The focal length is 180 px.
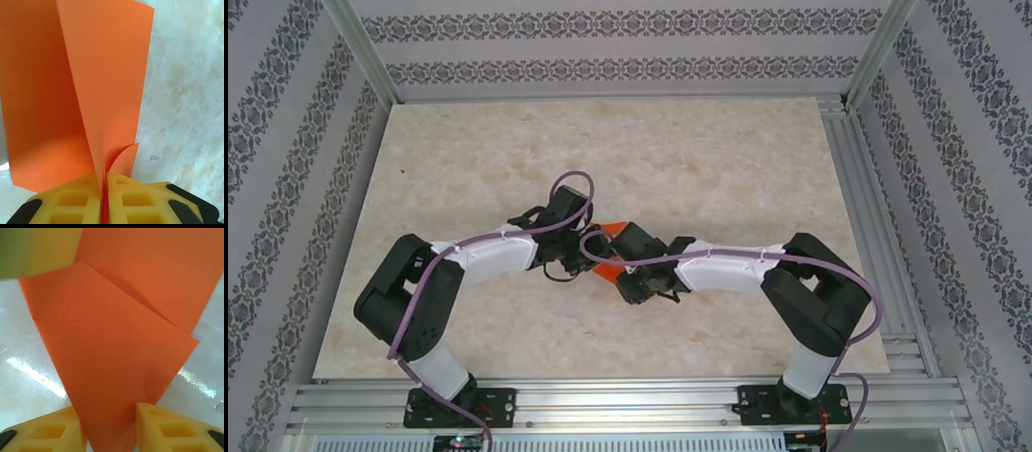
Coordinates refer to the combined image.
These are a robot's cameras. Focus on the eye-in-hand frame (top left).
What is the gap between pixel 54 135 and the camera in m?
0.10

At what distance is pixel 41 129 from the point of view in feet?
0.33

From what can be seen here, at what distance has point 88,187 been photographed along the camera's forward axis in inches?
2.84

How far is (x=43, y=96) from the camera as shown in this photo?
3.76 inches

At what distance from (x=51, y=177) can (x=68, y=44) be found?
7.9 cm

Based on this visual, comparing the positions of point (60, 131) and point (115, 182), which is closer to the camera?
point (115, 182)

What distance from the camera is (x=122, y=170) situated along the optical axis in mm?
156

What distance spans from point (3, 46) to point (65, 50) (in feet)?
0.10

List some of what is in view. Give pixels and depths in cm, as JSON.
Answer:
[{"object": "paper plane", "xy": [74, 84], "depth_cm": 10.4}, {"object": "table", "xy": [190, 93], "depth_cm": 19.3}]

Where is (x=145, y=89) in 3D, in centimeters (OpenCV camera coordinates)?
(2.7, -1.8, 14.8)

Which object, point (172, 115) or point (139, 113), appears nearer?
point (139, 113)

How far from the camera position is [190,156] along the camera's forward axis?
236 millimetres

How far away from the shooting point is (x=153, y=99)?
157 mm

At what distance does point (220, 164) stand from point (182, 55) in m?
0.25

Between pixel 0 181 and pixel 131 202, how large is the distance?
7.3 cm

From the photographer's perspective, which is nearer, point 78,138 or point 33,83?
point 33,83

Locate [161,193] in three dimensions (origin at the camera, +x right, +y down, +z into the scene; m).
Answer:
(0.018, 0.030, 0.069)

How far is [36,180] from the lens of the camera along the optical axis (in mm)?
107
